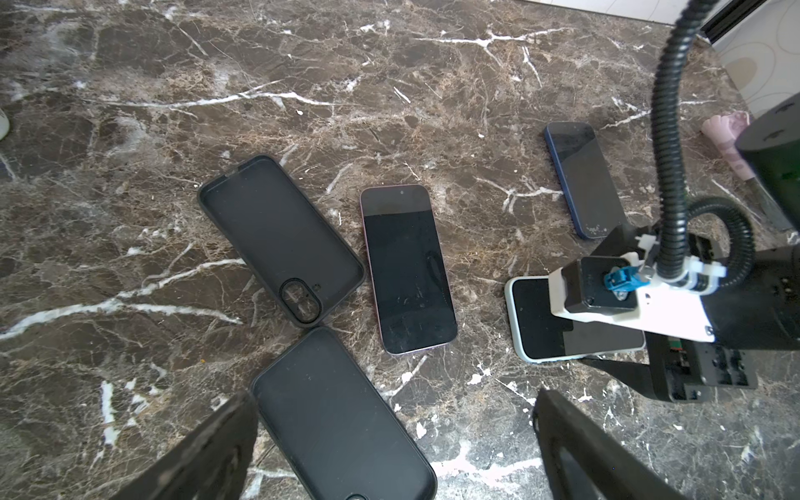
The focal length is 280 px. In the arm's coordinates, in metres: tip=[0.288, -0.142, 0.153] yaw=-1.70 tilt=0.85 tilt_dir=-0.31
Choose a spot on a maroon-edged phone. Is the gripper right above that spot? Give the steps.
Maroon-edged phone: pixel (418, 325)
Going straight down, the gripper lands at: (357, 385)
Gap right in the image ≈ 0.051 m
Gap up in the image ≈ 0.044 m
Image right, in the arm's axes = (cos(yaw), sin(yaw)) = (cos(-1.70), sin(-1.70)) = (-0.129, -0.992)
Image up, in the arm's axes = (-sin(yaw), cos(yaw)) = (0.992, -0.129)
Move = gap right × image right + gap up × image up = 0.051 × (-0.129, -0.992) + 0.044 × (0.992, -0.129) = (0.037, -0.056) m
Goal = tip + move = (0.288, -0.142) + (0.037, -0.056) = (0.325, -0.198) m
Length of the move = √(0.037² + (-0.056)²) = 0.067 m
Lined up (within 0.02 m)? 0.067 ≥ 0.02, so no
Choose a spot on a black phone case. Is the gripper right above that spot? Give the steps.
Black phone case: pixel (301, 259)
Going straight down, the gripper lands at: (357, 385)
Gap right in the image ≈ -0.053 m
Gap up in the image ≈ 0.095 m
Image right, in the arm's axes = (cos(yaw), sin(yaw)) = (cos(-1.70), sin(-1.70)) = (-0.129, -0.992)
Image up, in the arm's axes = (-sin(yaw), cos(yaw)) = (0.992, -0.129)
Move = gap right × image right + gap up × image up = -0.053 × (-0.129, -0.992) + 0.095 × (0.992, -0.129) = (0.101, 0.040) m
Goal = tip + move = (0.288, -0.142) + (0.101, 0.040) = (0.389, -0.102) m
Length of the move = √(0.101² + 0.040²) = 0.109 m
Lined up (within 0.02 m)? 0.109 ≥ 0.02, so no
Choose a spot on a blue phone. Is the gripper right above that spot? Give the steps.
Blue phone: pixel (581, 167)
Going straight down, the gripper lands at: (357, 385)
Gap right in the image ≈ 0.263 m
Gap up in the image ≈ 0.223 m
Image right, in the arm's axes = (cos(yaw), sin(yaw)) = (cos(-1.70), sin(-1.70)) = (-0.129, -0.992)
Image up, in the arm's axes = (-sin(yaw), cos(yaw)) = (0.992, -0.129)
Move = gap right × image right + gap up × image up = 0.263 × (-0.129, -0.992) + 0.223 × (0.992, -0.129) = (0.187, -0.290) m
Goal = tip + move = (0.288, -0.142) + (0.187, -0.290) = (0.475, -0.432) m
Length of the move = √(0.187² + (-0.290)²) = 0.345 m
Lined up (within 0.02 m)? 0.345 ≥ 0.02, so no
